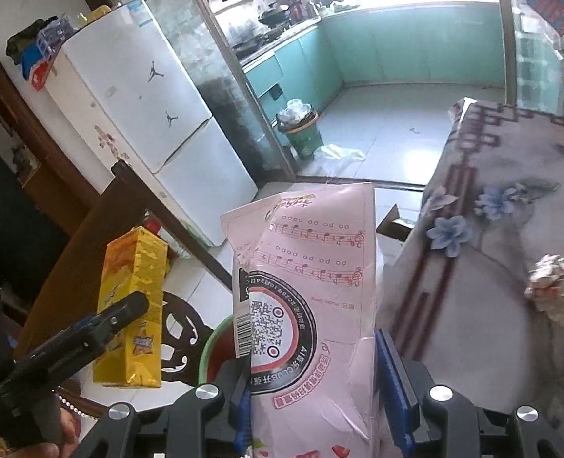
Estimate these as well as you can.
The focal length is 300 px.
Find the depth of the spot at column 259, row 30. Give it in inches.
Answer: 89.2
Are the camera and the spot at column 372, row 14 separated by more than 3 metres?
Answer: No.
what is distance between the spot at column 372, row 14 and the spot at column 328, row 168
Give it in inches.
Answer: 57.3
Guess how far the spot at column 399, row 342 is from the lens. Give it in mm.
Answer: 276
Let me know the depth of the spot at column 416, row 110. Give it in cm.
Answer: 190.3
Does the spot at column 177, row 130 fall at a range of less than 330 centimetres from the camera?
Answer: Yes.
